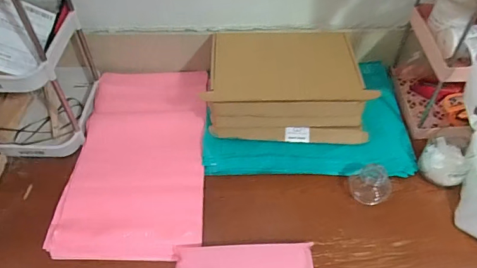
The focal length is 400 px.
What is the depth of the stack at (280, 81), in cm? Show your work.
Edge pixels: (208, 85), (380, 92)
Actual size ≈ 38.6 cm
Size in the image = sqrt((380 - 208)^2 + (92 - 85)^2) = 172 px
Depth = focal length * actual size / size in the image = 400 * 38.6 / 172 = 89.8 cm
